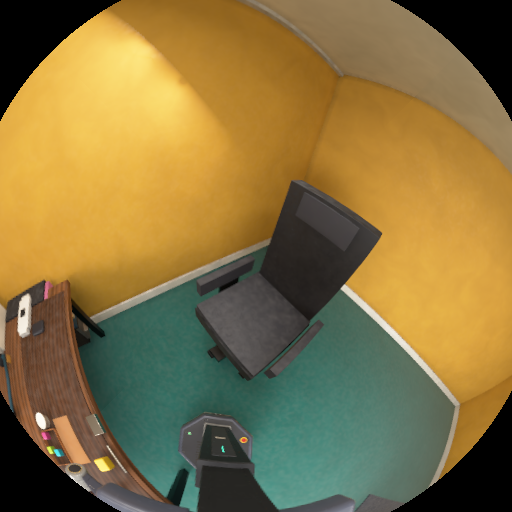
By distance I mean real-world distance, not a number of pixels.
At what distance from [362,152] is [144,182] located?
2134 mm

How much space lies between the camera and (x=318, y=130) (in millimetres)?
1669

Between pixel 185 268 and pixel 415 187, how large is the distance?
103.44 inches

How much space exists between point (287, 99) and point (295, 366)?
2.507 metres

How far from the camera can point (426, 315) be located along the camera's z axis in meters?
1.382

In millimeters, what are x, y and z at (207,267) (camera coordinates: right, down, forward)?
(-561, 133, 1963)

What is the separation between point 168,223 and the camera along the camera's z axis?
1.265 meters

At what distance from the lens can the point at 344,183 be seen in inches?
70.90

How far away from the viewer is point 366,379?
134.3 centimetres

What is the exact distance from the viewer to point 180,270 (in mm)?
1711

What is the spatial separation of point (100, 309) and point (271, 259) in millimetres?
1683

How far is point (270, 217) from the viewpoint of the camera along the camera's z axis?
2.260 metres

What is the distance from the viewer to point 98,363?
898 mm

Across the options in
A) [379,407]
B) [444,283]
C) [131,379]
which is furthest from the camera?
[444,283]

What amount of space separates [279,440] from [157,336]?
4.715ft

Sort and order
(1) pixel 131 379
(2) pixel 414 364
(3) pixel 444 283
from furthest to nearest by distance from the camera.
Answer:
1. (2) pixel 414 364
2. (3) pixel 444 283
3. (1) pixel 131 379

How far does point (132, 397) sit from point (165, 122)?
2.034m

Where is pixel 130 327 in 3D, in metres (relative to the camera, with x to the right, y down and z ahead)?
(-1.213, 0.691, 1.281)

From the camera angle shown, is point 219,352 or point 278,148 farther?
point 278,148

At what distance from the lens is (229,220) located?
1.762 meters

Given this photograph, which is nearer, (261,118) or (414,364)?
(261,118)

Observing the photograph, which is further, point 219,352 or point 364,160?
point 364,160

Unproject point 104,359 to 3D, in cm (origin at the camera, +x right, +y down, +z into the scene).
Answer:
(-138.2, 94.4, 95.5)
